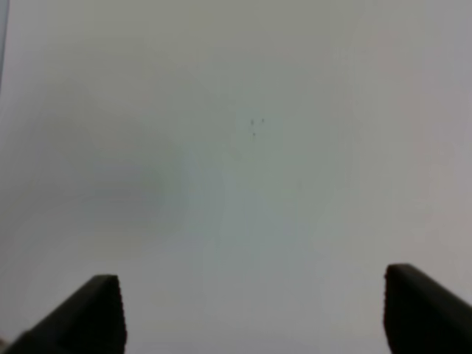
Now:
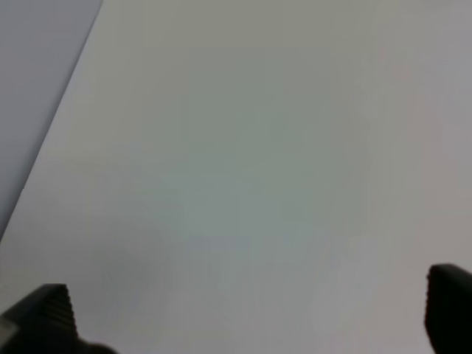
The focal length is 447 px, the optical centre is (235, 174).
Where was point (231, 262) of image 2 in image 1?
[229, 309]
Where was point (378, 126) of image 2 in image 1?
[390, 93]
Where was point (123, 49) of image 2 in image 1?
[56, 41]
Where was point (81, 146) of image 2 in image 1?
[34, 186]
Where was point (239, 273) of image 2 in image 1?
[240, 322]
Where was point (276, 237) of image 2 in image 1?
[278, 269]
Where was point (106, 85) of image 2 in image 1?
[46, 97]
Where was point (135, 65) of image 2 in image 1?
[74, 61]
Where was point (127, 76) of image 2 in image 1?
[69, 79]
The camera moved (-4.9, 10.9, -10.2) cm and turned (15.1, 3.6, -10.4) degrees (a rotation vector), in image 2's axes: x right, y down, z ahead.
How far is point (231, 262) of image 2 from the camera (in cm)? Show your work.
Same point in image 1: (229, 309)
Lens distortion: small
Corrected for the turn = (229, 309) rotated by (-15.1, -3.6, 10.4) degrees = (159, 446)
Shift in y = 446 - 262 = 184 px
Pixels from centre = 446 - 174 = 272 px
Depth = (focal length * move down - pixels from centre * move ahead) / shift = (447 * 10.9 - 272 * (-10.2)) / 184 = (4872.3 - (-2774.4)) / 184 = 7646.7 / 184 = 41.6 cm
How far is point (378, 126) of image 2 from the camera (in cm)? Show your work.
Same point in image 1: (390, 93)
Lens distortion: small
Corrected for the turn = (390, 93) rotated by (-15.1, -3.6, 10.4) degrees = (360, 238)
Shift in y = 238 - 126 = 112 px
Pixels from centre = 238 - 174 = 64 px
Depth = (focal length * move down - pixels from centre * move ahead) / shift = (447 * 10.9 - 64 * (-10.2)) / 112 = (4872.3 - (-652.8)) / 112 = 5525.1 / 112 = 49.3 cm
